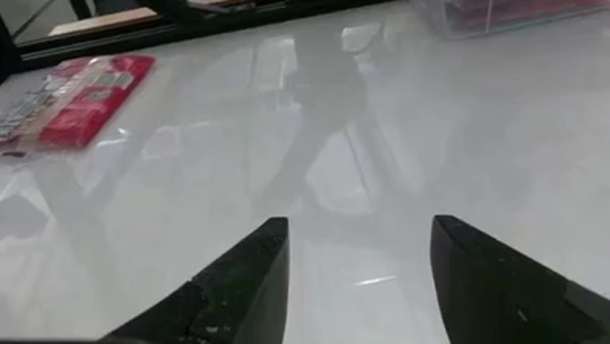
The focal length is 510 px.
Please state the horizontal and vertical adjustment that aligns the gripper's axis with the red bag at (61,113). left: 22 cm; down: 7 cm
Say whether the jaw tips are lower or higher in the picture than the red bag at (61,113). lower
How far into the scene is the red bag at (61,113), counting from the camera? about 42 cm
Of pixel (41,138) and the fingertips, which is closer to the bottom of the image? the fingertips
